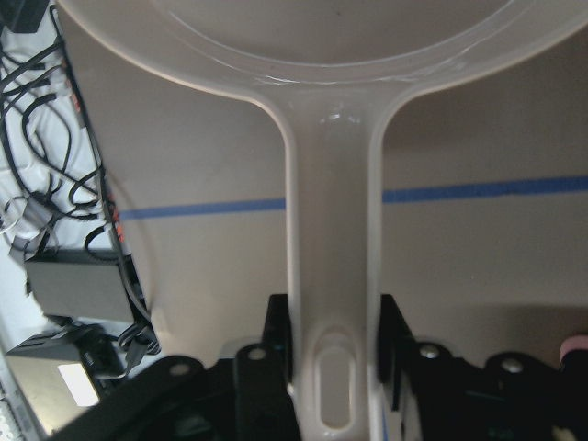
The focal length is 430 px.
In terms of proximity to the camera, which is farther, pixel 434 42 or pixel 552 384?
pixel 434 42

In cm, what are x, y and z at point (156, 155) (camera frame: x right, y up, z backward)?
(-13.7, 6.0, -40.5)

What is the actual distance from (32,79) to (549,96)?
48.1 centimetres

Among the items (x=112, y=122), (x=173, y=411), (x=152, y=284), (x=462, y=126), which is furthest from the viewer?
(x=152, y=284)

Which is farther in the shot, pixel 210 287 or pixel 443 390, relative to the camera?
pixel 210 287

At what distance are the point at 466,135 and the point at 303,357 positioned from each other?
0.215m

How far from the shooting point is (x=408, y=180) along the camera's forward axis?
1.060 ft

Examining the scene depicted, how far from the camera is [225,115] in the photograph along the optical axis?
0.362 meters

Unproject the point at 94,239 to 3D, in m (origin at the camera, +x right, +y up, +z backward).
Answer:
(-0.249, -0.025, -0.517)

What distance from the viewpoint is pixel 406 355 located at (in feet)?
0.363

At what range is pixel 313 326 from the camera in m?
0.144

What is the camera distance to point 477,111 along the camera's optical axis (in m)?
0.287

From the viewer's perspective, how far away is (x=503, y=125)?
285 millimetres

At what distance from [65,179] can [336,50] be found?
0.409 m

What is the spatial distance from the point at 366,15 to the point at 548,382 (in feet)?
0.483

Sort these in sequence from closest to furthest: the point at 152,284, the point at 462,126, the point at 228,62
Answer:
the point at 228,62 < the point at 462,126 < the point at 152,284

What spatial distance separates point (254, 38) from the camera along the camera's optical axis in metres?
0.179

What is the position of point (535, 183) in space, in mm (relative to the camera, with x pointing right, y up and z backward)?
(158, 24, -291)

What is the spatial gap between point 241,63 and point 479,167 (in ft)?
0.644

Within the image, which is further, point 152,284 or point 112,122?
point 152,284

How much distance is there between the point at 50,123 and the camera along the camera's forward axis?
0.466 meters

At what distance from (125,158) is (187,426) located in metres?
0.375

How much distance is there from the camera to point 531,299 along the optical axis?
323 millimetres
